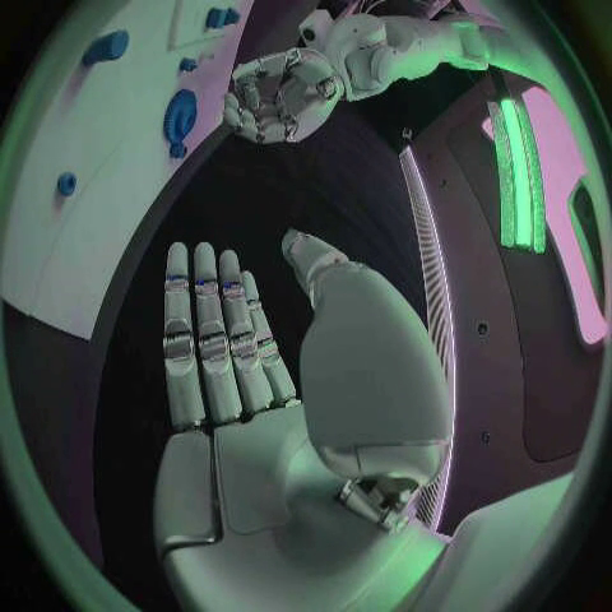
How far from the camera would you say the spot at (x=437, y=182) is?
147.6 centimetres or so.
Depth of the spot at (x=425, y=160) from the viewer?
Roughly 167.6 centimetres from the viewpoint.
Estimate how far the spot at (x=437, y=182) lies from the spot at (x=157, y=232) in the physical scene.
248.5 centimetres
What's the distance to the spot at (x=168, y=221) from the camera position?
The depth is 23.6 centimetres.
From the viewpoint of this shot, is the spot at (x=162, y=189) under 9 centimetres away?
nope
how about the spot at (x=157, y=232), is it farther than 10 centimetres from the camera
yep
